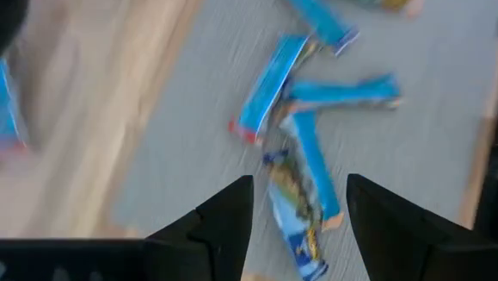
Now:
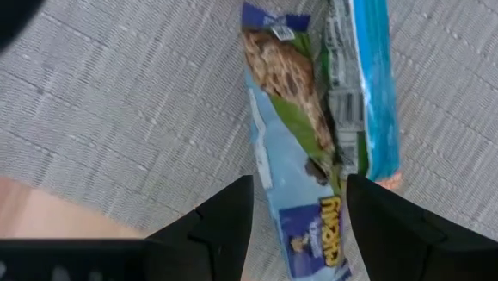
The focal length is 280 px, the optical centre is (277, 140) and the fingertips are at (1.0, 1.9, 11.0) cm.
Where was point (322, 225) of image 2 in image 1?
[307, 241]
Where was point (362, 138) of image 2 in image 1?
[319, 199]
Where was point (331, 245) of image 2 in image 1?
[314, 249]
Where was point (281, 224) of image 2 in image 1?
[290, 242]
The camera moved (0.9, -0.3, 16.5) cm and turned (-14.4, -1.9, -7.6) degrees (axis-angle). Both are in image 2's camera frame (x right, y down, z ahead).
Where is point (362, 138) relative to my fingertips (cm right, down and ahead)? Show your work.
Match in image 1: (319, 199)
Lens distortion: small, but there's too little parallax to triangulate reliably
Depth by eye ≈ 12.7 cm
Right of the camera = (x − centre x) × depth / focal length = (362 − 277) × 12.7 / 280 = 3.9 cm
Down from the camera = (y − centre y) × depth / focal length = (138 − 140) × 12.7 / 280 = -0.1 cm
Offset = (right, down, depth) − fingertips = (3.9, -0.1, 12.7) − (1.0, 1.9, 11.0) = (2.9, -2.0, 1.7) cm
Between the fingers? no
